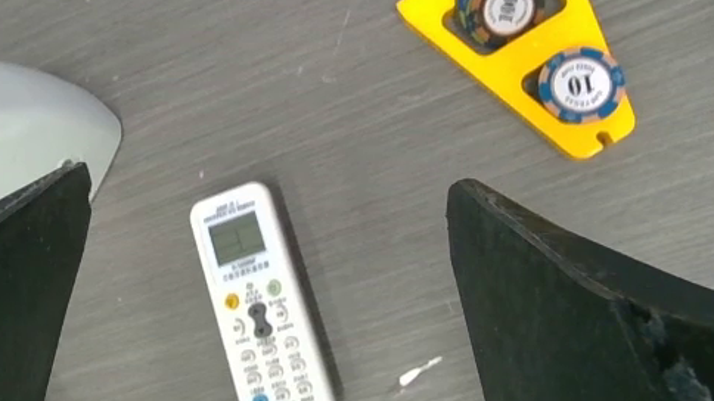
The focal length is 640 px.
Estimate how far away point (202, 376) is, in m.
0.365
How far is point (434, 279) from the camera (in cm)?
33.9
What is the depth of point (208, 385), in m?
0.362
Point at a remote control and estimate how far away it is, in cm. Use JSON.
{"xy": [285, 392], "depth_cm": 32.6}
